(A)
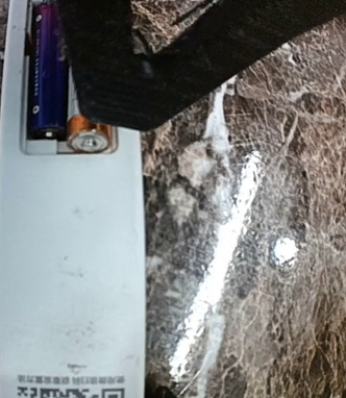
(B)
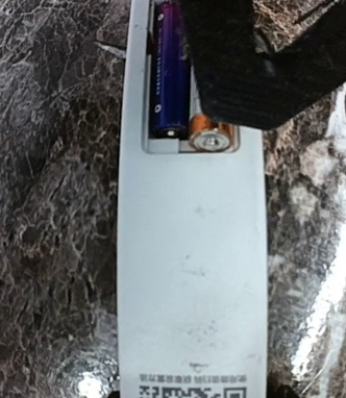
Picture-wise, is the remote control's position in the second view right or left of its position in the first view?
right
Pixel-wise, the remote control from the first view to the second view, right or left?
right
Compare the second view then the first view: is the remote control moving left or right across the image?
left
